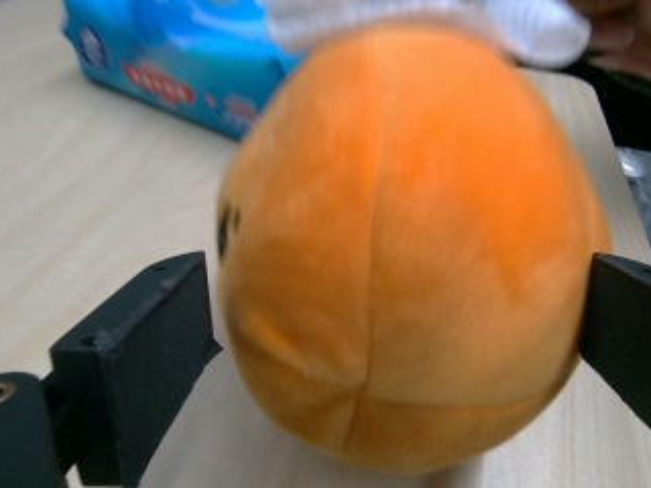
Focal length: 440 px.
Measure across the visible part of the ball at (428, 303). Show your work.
Real size ≈ 9.1 cm
Edges: (308, 62), (498, 442)
Size in pixels = √((498 - 308)² + (442 - 62)²) = 425 px
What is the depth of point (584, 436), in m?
0.161
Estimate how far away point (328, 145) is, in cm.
7.4
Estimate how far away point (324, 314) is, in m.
0.075
